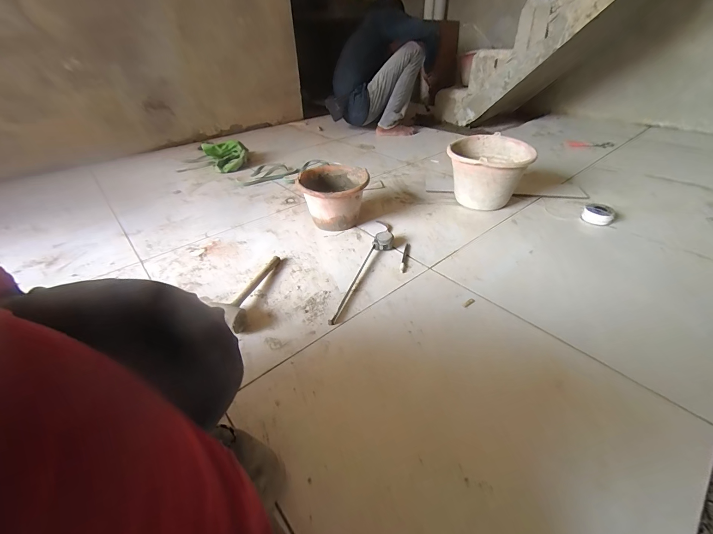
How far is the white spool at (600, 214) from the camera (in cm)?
111.4
